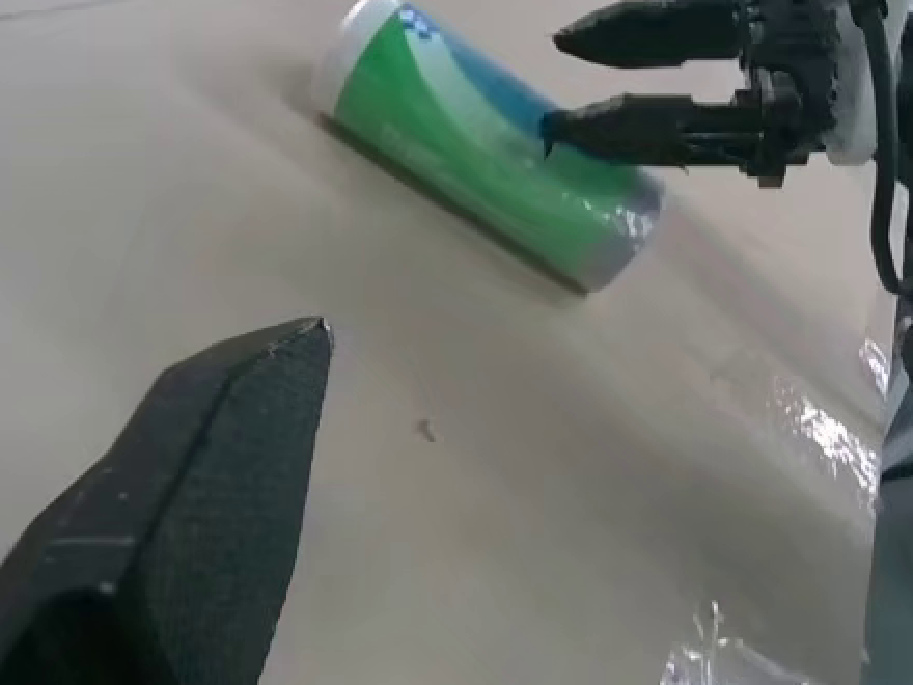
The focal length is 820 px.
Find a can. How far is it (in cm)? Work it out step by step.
Position in the image: (411, 92)
Endpoints: (335, 41), (642, 246)
Size in pixels = sqrt((642 - 335)^2 + (246 - 41)^2) = 369 px
Physical size: about 14.0 cm
Distance from the camera = focal length * physical size / size in pixels = 820 * 14.0 / 369 = 31.1 cm
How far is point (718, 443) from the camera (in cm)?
30.7
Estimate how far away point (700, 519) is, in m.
0.273
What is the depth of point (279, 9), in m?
0.341
